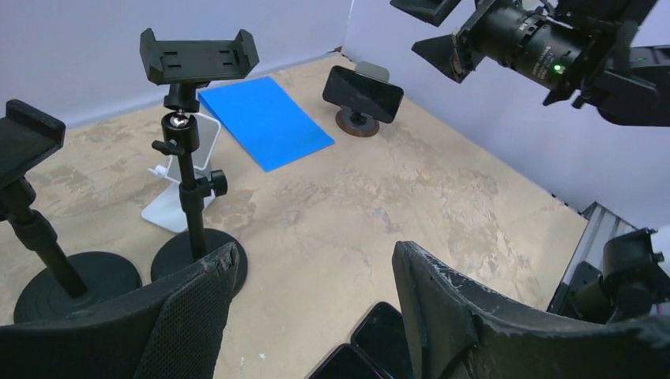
What is the true length of the thin dark phone at (355, 91), not its size in pixels? Approximately 14.4 centimetres
please estimate depth for the phone stand at (84, 279) Approximately 36.9 centimetres
Would a 3 centimetres slot accommodate the thin dark phone at (355, 91) widthwise? No
